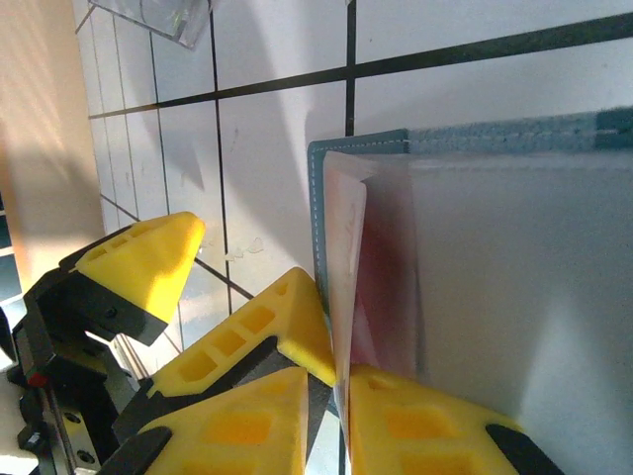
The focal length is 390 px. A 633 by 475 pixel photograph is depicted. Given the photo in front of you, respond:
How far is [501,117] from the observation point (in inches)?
3.33

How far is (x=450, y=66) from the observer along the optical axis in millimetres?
92

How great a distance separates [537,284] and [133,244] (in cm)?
18.3

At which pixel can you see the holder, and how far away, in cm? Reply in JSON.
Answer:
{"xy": [475, 142], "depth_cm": 8.8}

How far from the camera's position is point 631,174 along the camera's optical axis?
0.199 feet

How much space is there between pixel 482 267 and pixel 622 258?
0.02 meters

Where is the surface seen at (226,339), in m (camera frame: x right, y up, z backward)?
(-0.028, -0.031, -0.121)

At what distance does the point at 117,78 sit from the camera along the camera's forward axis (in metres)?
0.35

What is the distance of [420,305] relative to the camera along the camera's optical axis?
0.317 feet

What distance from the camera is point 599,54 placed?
0.07 m

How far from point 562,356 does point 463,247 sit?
0.090 ft

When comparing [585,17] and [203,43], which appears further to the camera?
[203,43]

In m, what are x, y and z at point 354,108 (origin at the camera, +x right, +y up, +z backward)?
(0.012, 0.041, -0.120)

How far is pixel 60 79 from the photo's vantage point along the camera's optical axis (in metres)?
0.55

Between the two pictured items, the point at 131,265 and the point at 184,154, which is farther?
the point at 184,154

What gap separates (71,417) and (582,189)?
0.538ft

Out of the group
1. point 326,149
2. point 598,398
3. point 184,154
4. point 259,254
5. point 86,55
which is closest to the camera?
point 598,398

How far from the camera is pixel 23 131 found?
53.6 centimetres
